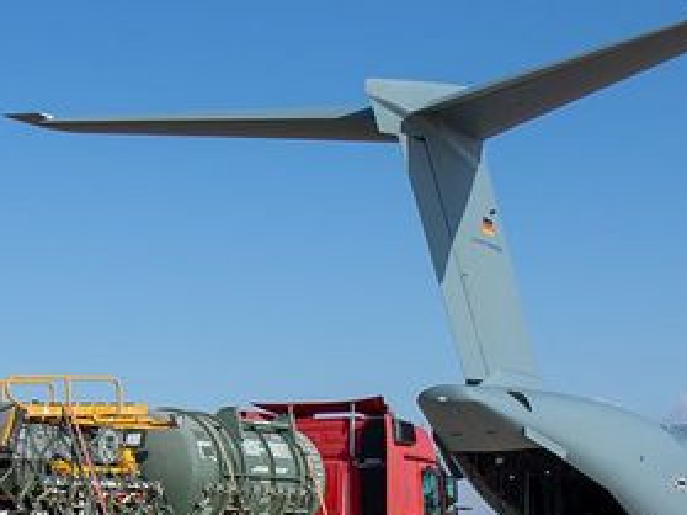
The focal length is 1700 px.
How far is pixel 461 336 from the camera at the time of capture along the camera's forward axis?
98.9ft

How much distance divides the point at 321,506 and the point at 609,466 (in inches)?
551

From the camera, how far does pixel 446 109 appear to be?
91.4 feet

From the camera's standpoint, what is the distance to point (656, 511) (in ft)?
117

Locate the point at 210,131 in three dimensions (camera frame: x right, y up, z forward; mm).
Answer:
(-2221, 2082, 28472)

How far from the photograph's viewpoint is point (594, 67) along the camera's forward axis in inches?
966

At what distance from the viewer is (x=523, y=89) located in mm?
26521

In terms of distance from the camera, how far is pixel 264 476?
19.9 meters

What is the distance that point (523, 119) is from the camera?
28.2 metres

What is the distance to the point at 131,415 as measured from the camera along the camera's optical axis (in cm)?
1808

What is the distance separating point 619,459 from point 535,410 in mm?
3636

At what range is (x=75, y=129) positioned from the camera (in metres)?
26.8

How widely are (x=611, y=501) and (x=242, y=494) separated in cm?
1844

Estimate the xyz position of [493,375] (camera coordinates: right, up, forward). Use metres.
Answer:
(2.72, -2.15, 30.81)

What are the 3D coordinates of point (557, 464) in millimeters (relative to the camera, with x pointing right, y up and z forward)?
(4441, -4297, 35218)

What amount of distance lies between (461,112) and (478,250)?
3.15 metres
